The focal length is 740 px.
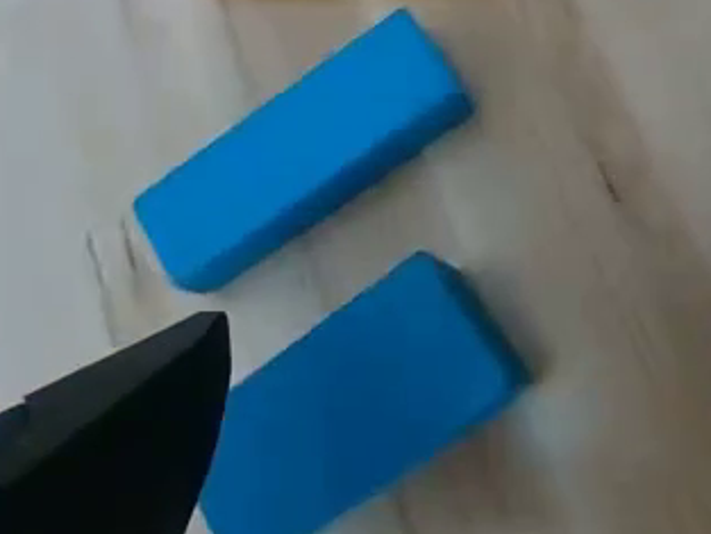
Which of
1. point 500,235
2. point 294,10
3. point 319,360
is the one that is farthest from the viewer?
point 294,10

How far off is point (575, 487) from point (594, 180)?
0.061 metres

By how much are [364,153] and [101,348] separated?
3.22 inches

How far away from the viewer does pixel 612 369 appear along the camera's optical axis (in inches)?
5.58

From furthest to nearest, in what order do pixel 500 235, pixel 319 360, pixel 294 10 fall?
pixel 294 10
pixel 500 235
pixel 319 360

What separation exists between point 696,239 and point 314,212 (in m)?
0.078

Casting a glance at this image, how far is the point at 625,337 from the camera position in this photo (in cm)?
14.1

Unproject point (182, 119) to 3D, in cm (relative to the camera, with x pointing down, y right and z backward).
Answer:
(-3.6, -4.2, -18.2)

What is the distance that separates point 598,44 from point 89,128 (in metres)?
0.126

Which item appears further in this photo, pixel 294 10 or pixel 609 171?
pixel 294 10

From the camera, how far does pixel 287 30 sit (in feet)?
0.575

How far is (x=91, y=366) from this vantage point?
0.087 meters

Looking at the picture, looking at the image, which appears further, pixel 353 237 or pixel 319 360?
pixel 353 237

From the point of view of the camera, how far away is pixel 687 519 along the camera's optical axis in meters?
0.134

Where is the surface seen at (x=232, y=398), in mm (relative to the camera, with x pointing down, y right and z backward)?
(23, -22, -136)

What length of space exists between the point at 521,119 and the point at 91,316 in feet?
0.366

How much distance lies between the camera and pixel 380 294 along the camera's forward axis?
0.422ft

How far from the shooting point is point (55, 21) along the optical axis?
200 mm

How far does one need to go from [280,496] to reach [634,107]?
10.2 centimetres

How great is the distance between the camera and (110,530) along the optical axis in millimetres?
76

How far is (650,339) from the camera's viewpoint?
14.0cm

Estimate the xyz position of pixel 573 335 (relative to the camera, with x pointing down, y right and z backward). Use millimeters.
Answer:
(13, 44, -145)

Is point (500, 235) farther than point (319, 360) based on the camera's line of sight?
Yes
